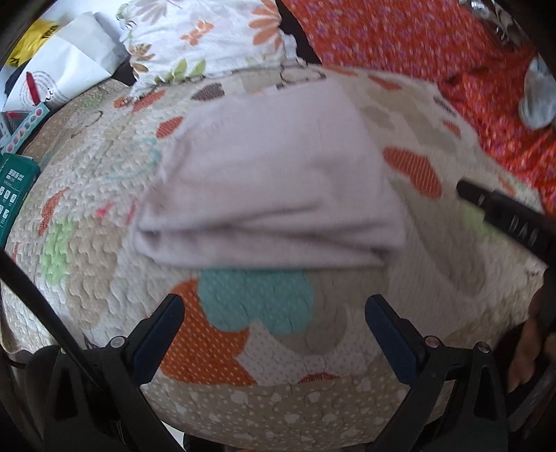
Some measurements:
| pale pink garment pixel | <271, 173> |
